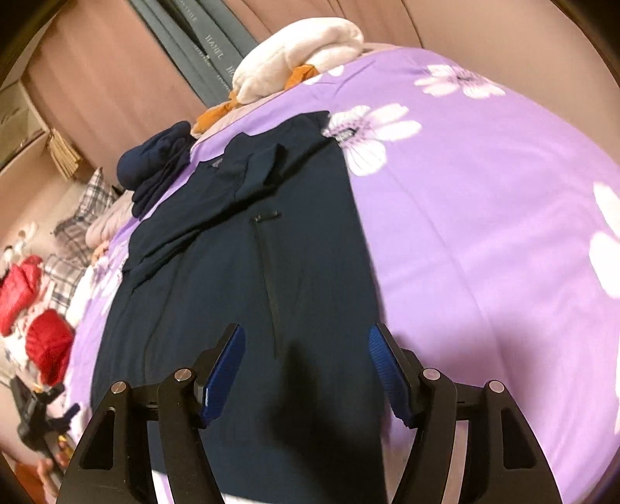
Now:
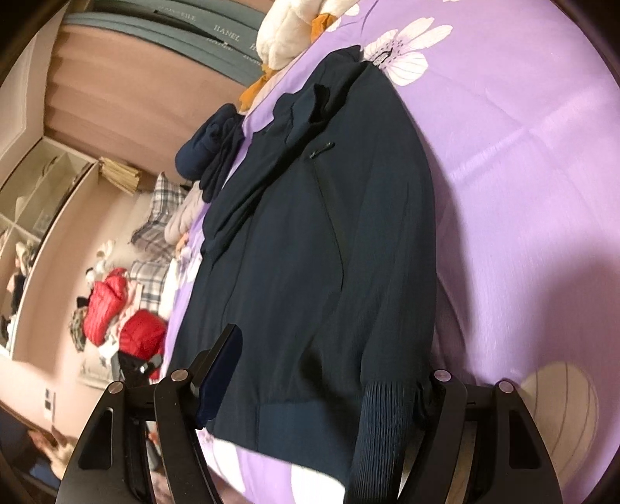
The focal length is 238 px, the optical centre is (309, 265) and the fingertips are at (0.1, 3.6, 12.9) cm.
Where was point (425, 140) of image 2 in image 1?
[363, 240]
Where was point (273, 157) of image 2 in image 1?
[217, 202]
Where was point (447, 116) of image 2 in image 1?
[388, 221]
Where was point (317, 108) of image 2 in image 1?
[273, 170]
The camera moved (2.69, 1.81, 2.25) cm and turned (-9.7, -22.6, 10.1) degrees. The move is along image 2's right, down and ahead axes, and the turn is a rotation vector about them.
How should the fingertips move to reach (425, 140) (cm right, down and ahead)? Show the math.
In image 1: (363, 240)
Lens distortion: too large to triangulate
Depth ≈ 12.4 cm
Right of the camera ≈ 7.4 cm
Down from the camera ≈ -8.0 cm
Offset = (right, down, depth) - fingertips = (7.4, -8.0, 12.4) - (0.1, 3.6, 12.9) = (7.3, -11.6, -0.5) cm
Between the fingers? no
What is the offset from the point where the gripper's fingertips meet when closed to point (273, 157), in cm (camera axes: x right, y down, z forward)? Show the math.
In image 1: (217, 202)
Lens distortion: too large to triangulate
Depth ≈ 30.5 cm
Right of the camera ≈ -5.0 cm
Down from the camera ≈ -15.1 cm
Offset = (right, down, depth) - fingertips = (-5.0, -15.1, 30.5) - (0.1, 3.6, 12.9) = (-5.1, -18.7, 17.6) cm
Between the fingers? no
